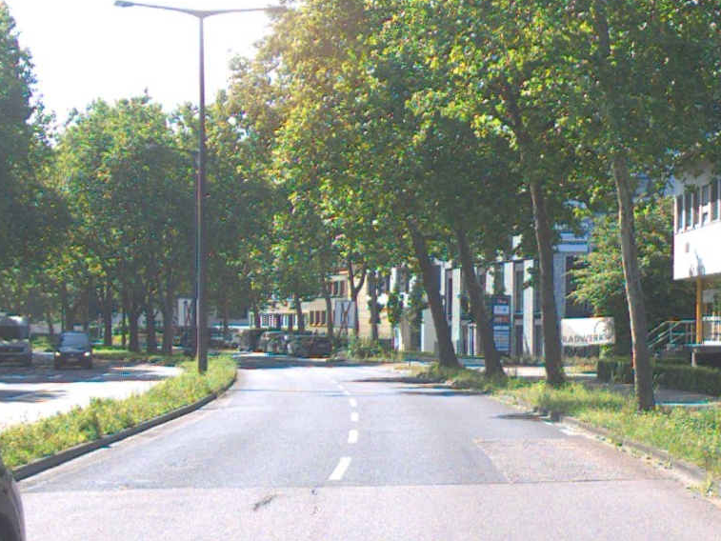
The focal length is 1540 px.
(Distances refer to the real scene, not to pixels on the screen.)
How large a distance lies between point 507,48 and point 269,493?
13206 mm

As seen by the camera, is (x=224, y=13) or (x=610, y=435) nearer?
(x=610, y=435)

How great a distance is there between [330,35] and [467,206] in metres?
13.6

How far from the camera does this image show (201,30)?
48.8 metres

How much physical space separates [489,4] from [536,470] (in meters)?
10.7

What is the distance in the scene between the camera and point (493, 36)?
2647 centimetres

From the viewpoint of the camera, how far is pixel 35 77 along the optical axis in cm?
6876

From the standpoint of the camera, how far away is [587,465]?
16.9 metres

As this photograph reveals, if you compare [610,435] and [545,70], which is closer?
[610,435]

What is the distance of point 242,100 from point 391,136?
35.8 feet

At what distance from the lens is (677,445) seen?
17267 millimetres

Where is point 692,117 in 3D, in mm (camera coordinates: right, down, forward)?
(5194, -2285, 23767)

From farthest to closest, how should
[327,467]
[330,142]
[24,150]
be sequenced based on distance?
1. [24,150]
2. [330,142]
3. [327,467]

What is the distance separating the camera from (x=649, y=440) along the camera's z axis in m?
19.4

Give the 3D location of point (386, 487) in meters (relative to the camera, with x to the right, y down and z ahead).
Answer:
(0.25, 2.01, 14.96)

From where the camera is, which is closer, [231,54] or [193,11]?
[193,11]

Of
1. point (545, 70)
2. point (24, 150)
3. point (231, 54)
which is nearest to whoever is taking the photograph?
point (545, 70)

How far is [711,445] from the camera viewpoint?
16.3 meters

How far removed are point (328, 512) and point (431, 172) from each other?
35.3m

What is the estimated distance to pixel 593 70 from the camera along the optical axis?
894 inches

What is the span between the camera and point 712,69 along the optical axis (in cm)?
2267

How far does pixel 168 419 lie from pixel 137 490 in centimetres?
1381

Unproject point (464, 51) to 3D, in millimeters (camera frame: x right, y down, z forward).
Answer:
(1809, -3629, 26887)
